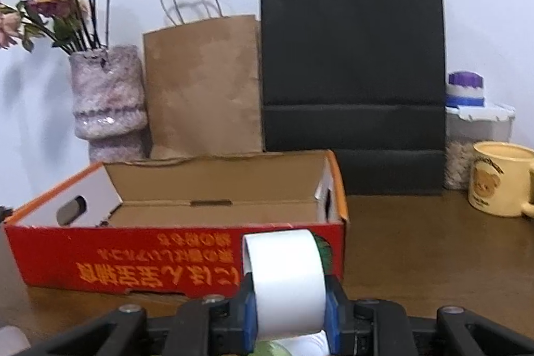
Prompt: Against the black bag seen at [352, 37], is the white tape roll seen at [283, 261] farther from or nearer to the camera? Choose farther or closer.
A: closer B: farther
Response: A

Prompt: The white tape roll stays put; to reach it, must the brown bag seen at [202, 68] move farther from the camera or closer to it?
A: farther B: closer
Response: B

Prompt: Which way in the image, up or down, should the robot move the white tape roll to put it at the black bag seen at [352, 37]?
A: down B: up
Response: B

